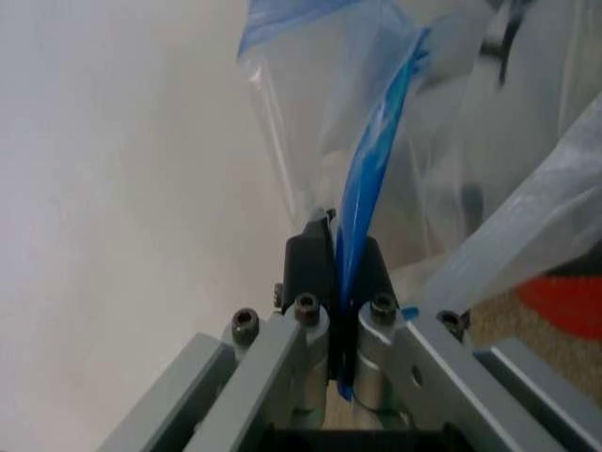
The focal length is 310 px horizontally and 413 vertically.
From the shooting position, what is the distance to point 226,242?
47.3cm

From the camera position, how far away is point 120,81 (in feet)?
1.173

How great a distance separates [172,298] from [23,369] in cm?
21.6

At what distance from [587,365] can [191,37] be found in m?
0.479

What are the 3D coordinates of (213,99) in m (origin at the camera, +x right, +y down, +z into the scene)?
(-0.110, -0.126, 0.396)

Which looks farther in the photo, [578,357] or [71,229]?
[71,229]

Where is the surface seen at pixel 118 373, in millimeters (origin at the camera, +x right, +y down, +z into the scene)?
(-292, 175, 492)

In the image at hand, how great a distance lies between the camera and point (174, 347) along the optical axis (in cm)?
50.8

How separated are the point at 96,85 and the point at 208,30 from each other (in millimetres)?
137

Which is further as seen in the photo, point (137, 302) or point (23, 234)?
point (137, 302)

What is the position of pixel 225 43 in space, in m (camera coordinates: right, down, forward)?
(-0.091, -0.172, 0.377)

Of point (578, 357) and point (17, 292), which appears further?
point (17, 292)

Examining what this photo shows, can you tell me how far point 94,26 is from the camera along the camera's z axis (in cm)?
33.3

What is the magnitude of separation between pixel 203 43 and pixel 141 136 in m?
0.116

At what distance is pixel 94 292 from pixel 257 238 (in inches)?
9.38

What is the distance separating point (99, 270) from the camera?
0.426m

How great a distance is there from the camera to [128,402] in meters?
0.517

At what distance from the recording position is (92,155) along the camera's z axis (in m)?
0.375

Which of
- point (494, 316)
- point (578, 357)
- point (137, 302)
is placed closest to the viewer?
point (578, 357)

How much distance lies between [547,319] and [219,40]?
16.99 inches

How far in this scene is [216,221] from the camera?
0.456m

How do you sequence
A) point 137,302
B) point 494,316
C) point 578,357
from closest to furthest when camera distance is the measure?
point 578,357 → point 494,316 → point 137,302

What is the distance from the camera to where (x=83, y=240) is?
40.5 centimetres
